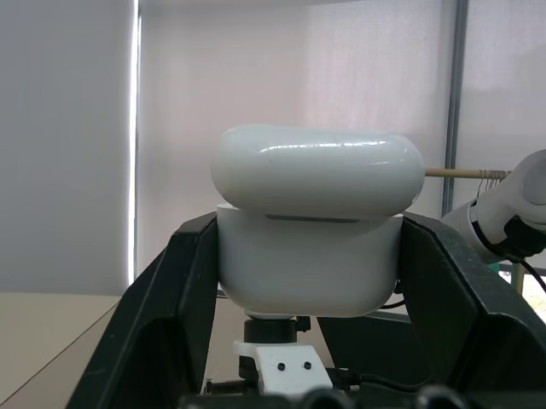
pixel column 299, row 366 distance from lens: 245 millimetres.
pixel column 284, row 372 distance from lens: 240 millimetres.
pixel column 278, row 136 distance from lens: 79 millimetres.
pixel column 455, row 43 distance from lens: 930 millimetres.
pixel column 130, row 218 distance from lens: 1095 millimetres.
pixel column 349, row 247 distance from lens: 90 millimetres.
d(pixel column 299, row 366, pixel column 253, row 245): 190 millimetres.
